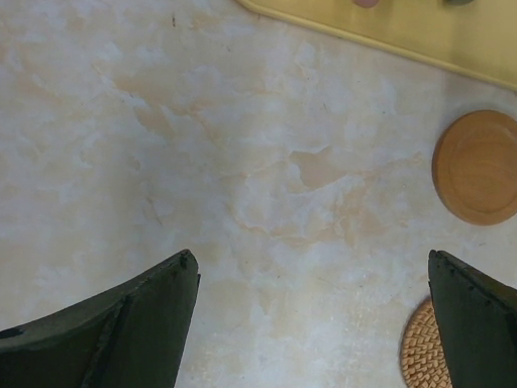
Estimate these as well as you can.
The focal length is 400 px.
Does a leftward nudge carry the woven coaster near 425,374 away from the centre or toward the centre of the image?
toward the centre
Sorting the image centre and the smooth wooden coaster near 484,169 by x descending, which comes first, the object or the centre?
the object
